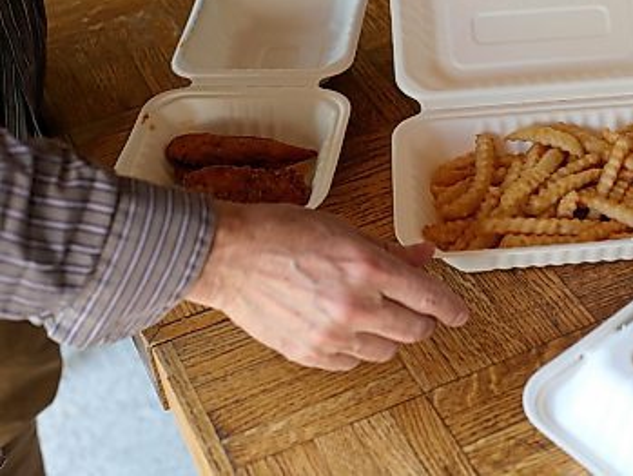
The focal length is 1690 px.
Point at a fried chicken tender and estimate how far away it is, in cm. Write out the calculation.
Pixel: (233, 151)
Opposite edges: (167, 149), (316, 153)
Apparent size = sqrt((316 - 167)**2 + (153 - 149)**2) = 149 px
Physical size ~ 10.6 cm
Depth = focal length * physical size / apparent size = 1690 * 10.6 / 149 = 120.2 cm
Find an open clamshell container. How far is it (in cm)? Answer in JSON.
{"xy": [552, 59], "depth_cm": 124.8}
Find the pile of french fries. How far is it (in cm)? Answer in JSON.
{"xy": [572, 189], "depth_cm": 113.1}
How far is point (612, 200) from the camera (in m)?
1.125
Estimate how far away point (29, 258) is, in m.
0.925
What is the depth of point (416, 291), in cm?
97.9
